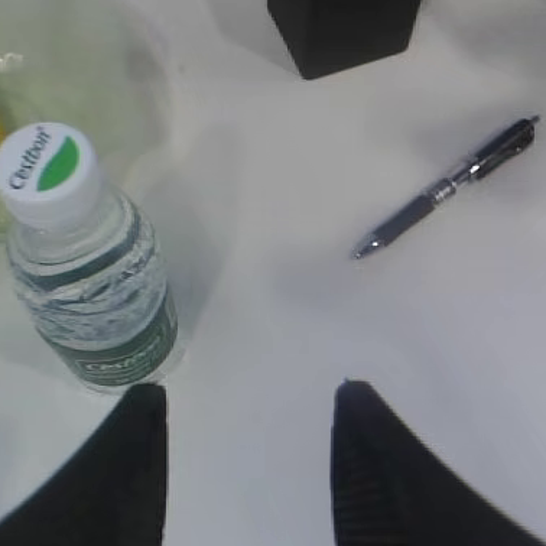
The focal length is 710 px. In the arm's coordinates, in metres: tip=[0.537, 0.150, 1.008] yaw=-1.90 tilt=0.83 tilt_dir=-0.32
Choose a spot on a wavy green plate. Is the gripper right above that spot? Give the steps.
Wavy green plate: pixel (36, 32)
Going straight down, the gripper lands at: (246, 544)
Error right in the image: about -0.134 m
Error up in the image: about 0.296 m
Image right, in the arm's axes = (cos(yaw), sin(yaw)) = (cos(-1.90), sin(-1.90)) = (-0.323, -0.946)
Image up, in the arm's axes = (-sin(yaw), cos(yaw)) = (0.946, -0.323)
Move = error right * image right + error up * image up = -0.134 * (-0.323, -0.946) + 0.296 * (0.946, -0.323) = (0.323, 0.031) m
New position = tip + move = (0.537, 0.150) + (0.323, 0.031) = (0.860, 0.181) m
Distance to move = sqrt(0.323^2 + 0.031^2) = 0.324 m
Lined up (within 0.02 m)? 0.324 >= 0.02, so no
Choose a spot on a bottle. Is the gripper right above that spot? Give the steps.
Bottle: pixel (84, 249)
Going straight down, the gripper lands at: (246, 544)
Error right in the image: about -0.057 m
Error up in the image: about 0.083 m
Image right, in the arm's axes = (cos(yaw), sin(yaw)) = (cos(-1.90), sin(-1.90)) = (-0.323, -0.946)
Image up, in the arm's axes = (-sin(yaw), cos(yaw)) = (0.946, -0.323)
Move = error right * image right + error up * image up = -0.057 * (-0.323, -0.946) + 0.083 * (0.946, -0.323) = (0.097, 0.027) m
New position = tip + move = (0.537, 0.150) + (0.097, 0.027) = (0.634, 0.177) m
Distance to move = sqrt(0.097^2 + 0.027^2) = 0.101 m
Lined up (within 0.02 m)? 0.101 >= 0.02, so no
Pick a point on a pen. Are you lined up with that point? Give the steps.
Pen: pixel (514, 140)
Going straight down, the gripper lands at: (246, 544)
Error right in the image: about 0.157 m
Error up in the image: about 0.221 m
Image right, in the arm's axes = (cos(yaw), sin(yaw)) = (cos(-1.90), sin(-1.90)) = (-0.323, -0.946)
Image up, in the arm's axes = (-sin(yaw), cos(yaw)) = (0.946, -0.323)
Move = error right * image right + error up * image up = 0.157 * (-0.323, -0.946) + 0.221 * (0.946, -0.323) = (0.158, -0.220) m
New position = tip + move = (0.537, 0.150) + (0.158, -0.220) = (0.695, -0.070) m
Distance to move = sqrt(0.158^2 + (-0.220)^2) = 0.271 m
Lined up (within 0.02 m)? 0.271 >= 0.02, so no
